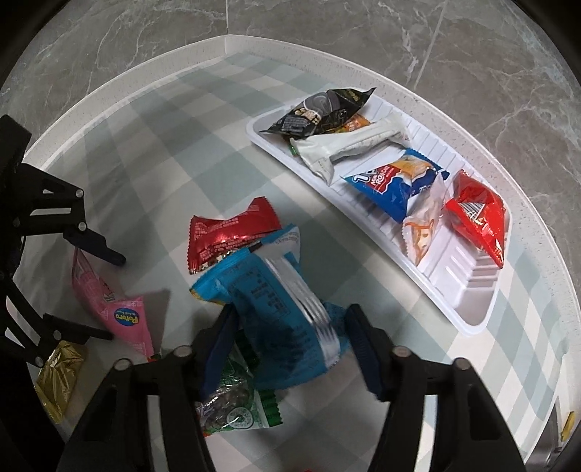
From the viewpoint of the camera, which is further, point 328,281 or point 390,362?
point 328,281

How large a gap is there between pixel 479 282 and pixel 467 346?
0.192 feet

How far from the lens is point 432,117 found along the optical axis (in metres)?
0.20

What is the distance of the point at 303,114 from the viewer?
17.0cm

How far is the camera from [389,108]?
0.736ft

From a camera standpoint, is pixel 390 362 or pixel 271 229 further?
pixel 271 229

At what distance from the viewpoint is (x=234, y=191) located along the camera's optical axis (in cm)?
18.1

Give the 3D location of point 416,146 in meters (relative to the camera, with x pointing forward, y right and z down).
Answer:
(0.225, 0.156, -0.132)

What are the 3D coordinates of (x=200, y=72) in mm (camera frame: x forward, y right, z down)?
(303, -178, -350)

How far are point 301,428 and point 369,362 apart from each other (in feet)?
0.27

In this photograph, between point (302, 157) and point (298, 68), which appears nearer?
point (302, 157)

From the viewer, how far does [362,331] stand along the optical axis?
0.09m

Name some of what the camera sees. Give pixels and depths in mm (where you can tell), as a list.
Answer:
- blue packet (276, 301)
- red packet (232, 232): 146 mm
- green packet (236, 396): 108 mm
- white tray (468, 301): 142 mm

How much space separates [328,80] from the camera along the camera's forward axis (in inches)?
10.62

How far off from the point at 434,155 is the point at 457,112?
2.78 inches

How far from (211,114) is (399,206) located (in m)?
0.24

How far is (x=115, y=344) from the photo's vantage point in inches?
4.70

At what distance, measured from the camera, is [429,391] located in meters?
0.06
